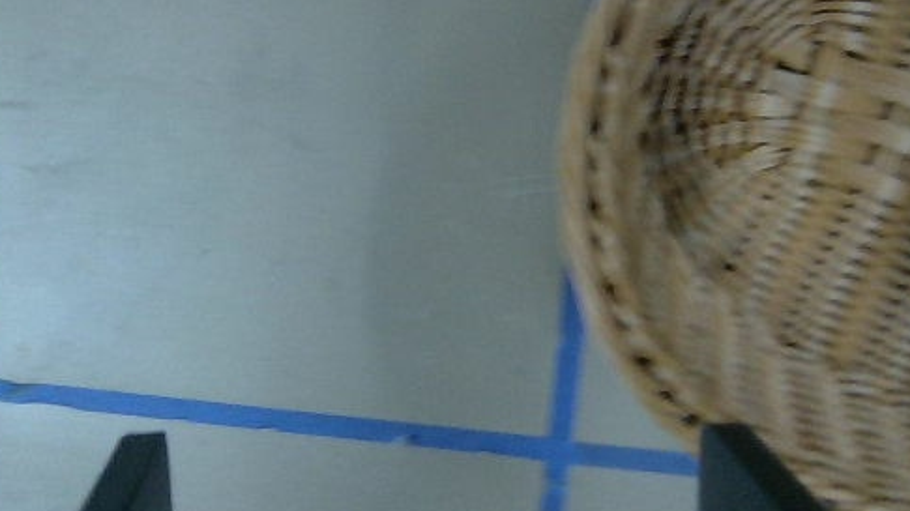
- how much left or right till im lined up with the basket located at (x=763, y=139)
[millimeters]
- 126 millimeters to the right
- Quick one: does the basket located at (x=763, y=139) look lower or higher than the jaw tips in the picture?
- higher
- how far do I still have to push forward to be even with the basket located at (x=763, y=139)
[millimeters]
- 145 millimeters
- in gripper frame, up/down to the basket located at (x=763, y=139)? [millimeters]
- 44 millimeters up
